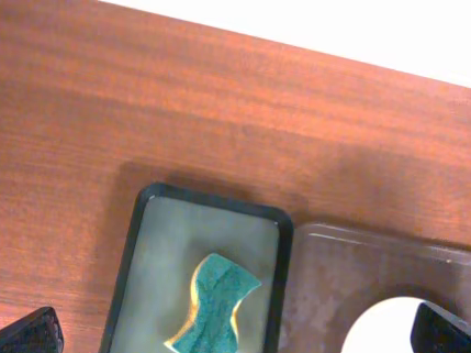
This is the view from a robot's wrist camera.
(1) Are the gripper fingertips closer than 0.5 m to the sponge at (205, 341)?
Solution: yes
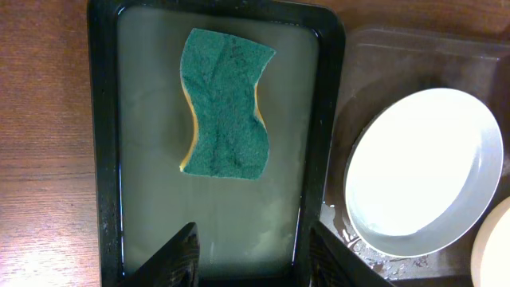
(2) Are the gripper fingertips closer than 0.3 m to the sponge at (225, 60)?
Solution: yes
